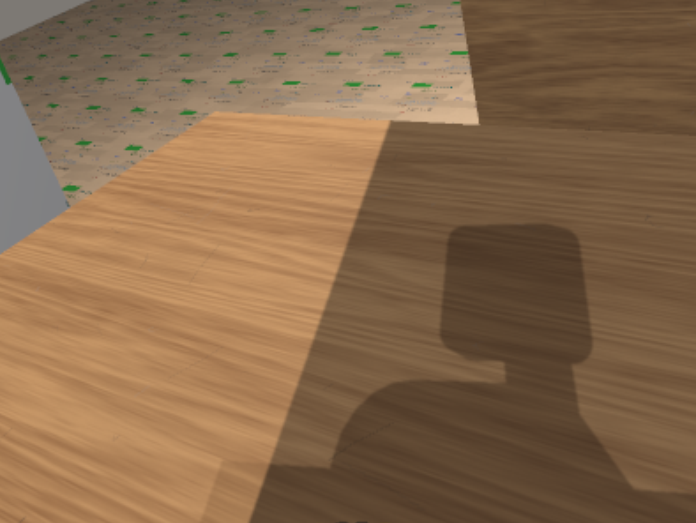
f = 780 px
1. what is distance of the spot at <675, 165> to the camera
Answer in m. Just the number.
0.258
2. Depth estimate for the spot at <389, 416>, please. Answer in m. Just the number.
0.192
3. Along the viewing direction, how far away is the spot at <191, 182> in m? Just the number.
0.335
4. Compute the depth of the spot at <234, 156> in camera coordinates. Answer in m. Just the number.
0.349
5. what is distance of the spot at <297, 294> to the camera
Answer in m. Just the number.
0.245
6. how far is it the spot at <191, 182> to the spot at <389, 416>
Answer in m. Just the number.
0.177
